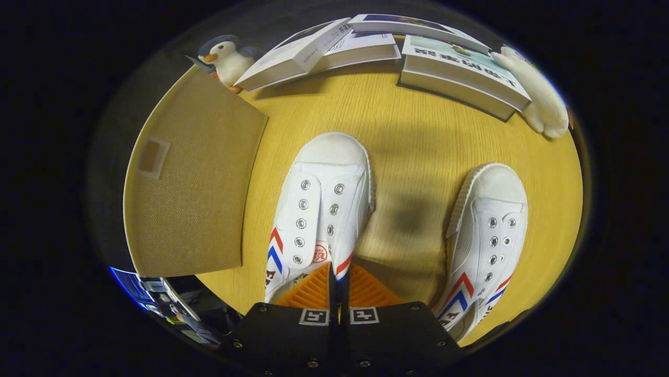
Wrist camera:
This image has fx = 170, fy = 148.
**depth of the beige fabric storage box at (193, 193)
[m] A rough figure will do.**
around 0.13 m

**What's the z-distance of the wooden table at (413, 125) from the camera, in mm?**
around 164 mm

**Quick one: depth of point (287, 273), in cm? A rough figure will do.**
around 13 cm

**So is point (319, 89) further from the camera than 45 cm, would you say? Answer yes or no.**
no

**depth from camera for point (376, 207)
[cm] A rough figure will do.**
around 17 cm

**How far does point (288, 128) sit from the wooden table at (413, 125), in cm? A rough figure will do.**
around 16 cm

